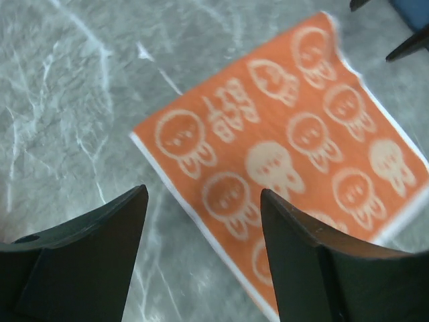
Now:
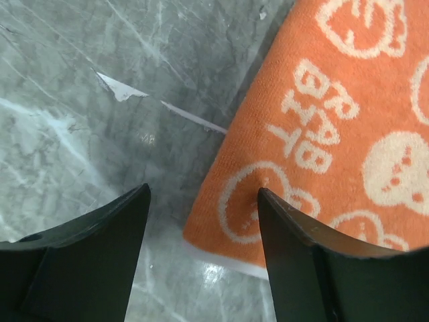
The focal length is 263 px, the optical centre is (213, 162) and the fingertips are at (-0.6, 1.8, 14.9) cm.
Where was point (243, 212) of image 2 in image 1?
[171, 134]
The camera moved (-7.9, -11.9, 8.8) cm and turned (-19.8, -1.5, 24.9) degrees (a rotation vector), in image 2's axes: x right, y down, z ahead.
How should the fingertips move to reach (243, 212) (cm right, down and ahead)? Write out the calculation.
Match in image 1: (171, 134)
Lens distortion: small
Corrected for the turn = (171, 134) rotated by (19.8, 1.5, -24.9) degrees = (145, 60)
Shift in y = 60 - 212 = -152 px
Pixels from centre = 60 - 162 = -102 px
Depth = (focal length × move down - pixels from centre × move ahead) / shift = (263 × (-11.9) - (-102) × 8.8) / (-152) = (-3129.7 - (-897.6)) / (-152) = -2232.1 / (-152) = 14.7 cm
Right of the camera = (x - centre x) × depth / focal length = (243 - 213) × 14.7 / 263 = 1.7 cm
Down from the camera = (y - centre y) × depth / focal length = (212 - 162) × 14.7 / 263 = 2.8 cm
Offset = (right, down, depth) - fingertips = (1.7, 2.8, 14.7) - (-0.6, 1.8, 14.9) = (2.3, 1.0, -0.2) cm
Between the fingers? maybe
